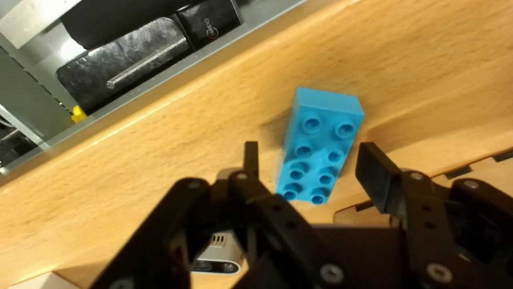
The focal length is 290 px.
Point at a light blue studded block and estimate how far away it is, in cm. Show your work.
Location: (320, 149)
Edge pixels: (305, 201), (333, 92)
Apparent size = sqrt((333 - 305)^2 + (201 - 92)^2) = 113 px
Real size: about 6.8 cm
Distance = focal length * real size / apparent size = 290 * 6.8 / 113 = 17.5 cm
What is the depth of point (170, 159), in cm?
19.4
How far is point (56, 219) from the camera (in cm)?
23.8
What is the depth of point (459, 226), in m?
0.116
